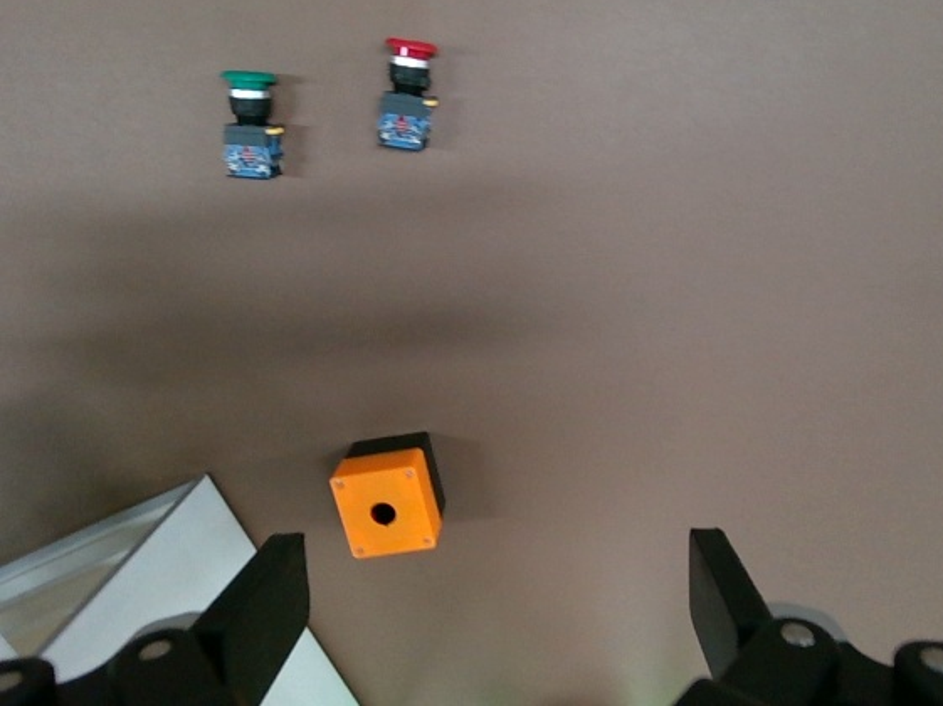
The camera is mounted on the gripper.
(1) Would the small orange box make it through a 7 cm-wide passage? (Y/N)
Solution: N.
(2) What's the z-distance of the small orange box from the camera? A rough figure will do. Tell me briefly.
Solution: It's 53 cm away.
